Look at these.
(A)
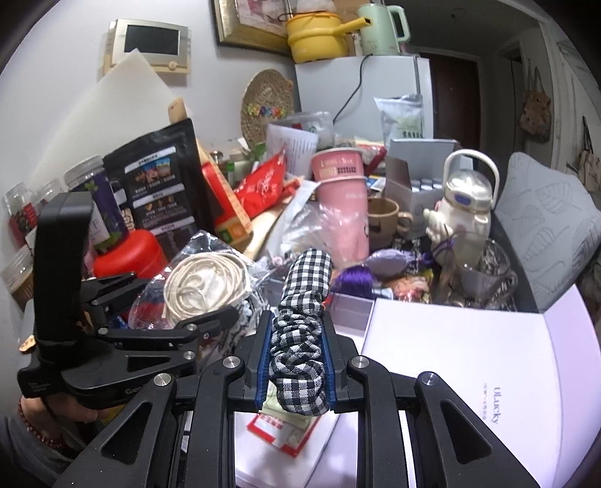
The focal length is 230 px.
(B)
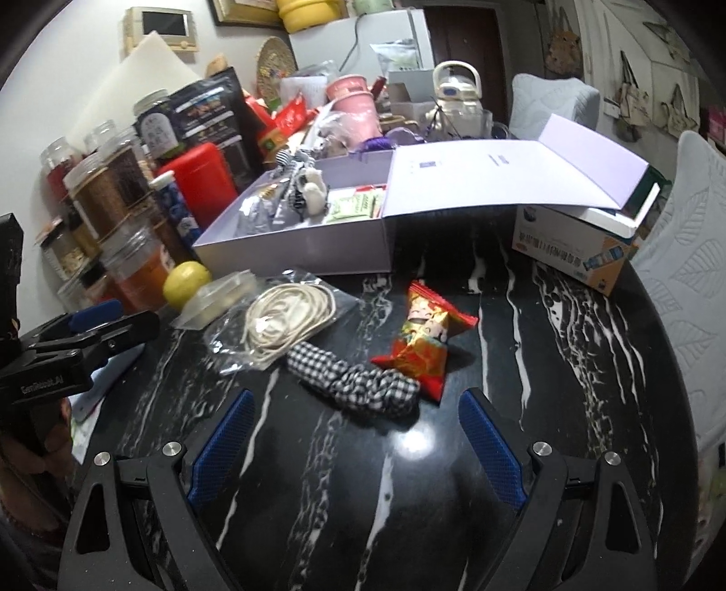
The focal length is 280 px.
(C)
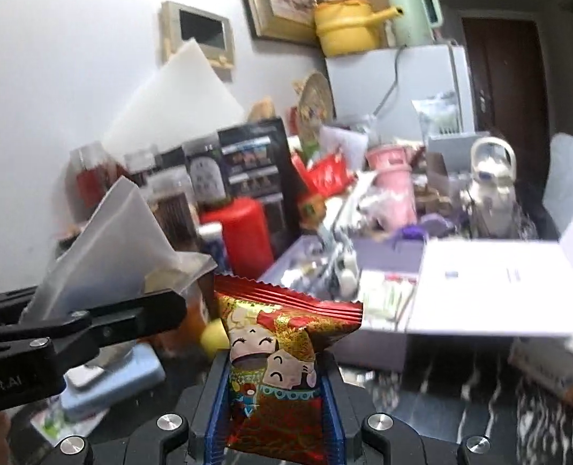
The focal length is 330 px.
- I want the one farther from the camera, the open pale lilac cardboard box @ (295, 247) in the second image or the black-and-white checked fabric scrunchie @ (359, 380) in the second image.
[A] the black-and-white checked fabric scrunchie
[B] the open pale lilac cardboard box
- [B]
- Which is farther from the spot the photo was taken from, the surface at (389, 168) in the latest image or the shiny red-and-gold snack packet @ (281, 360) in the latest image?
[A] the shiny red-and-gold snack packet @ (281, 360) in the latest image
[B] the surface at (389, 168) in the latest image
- [B]
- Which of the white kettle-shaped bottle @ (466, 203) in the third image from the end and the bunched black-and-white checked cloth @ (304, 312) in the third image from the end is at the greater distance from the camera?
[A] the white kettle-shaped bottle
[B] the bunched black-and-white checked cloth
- [A]
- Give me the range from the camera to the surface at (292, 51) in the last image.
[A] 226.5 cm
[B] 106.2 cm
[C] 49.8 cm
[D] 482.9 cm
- [B]
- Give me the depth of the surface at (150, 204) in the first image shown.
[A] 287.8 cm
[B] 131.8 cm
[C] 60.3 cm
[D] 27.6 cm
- [D]
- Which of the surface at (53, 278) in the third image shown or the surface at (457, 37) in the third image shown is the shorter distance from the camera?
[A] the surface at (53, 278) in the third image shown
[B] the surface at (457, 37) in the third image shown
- [A]
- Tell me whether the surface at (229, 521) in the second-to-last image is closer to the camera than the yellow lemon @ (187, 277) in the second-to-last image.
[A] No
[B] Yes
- [B]
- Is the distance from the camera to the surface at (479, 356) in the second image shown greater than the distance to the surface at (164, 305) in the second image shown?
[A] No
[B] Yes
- [A]
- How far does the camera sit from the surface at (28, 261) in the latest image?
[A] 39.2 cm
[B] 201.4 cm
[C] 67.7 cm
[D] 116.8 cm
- [A]
